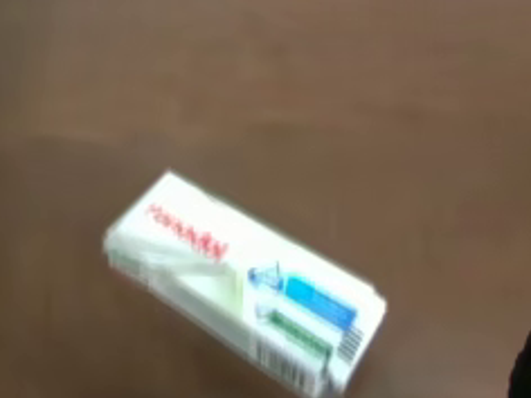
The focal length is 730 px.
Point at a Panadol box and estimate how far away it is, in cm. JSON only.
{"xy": [293, 311], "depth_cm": 31.8}
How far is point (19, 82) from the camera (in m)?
0.465
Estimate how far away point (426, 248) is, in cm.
36.5
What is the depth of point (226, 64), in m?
0.465
